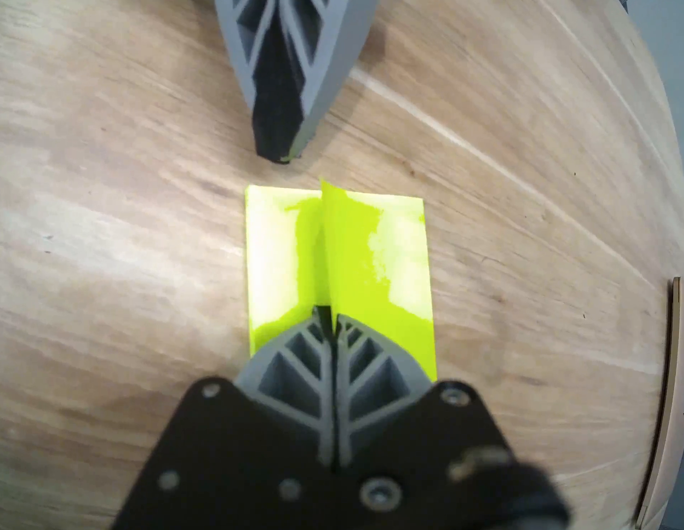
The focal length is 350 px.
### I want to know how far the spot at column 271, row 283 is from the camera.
11.6 centimetres

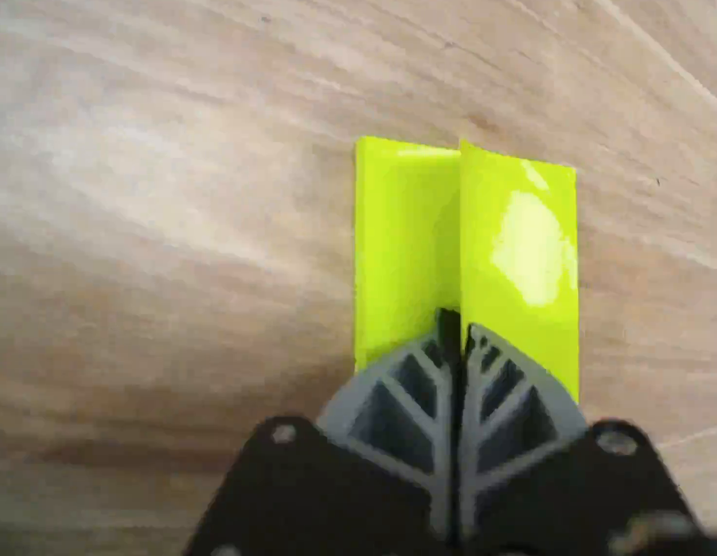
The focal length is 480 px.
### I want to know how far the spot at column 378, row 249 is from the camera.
10.9 centimetres

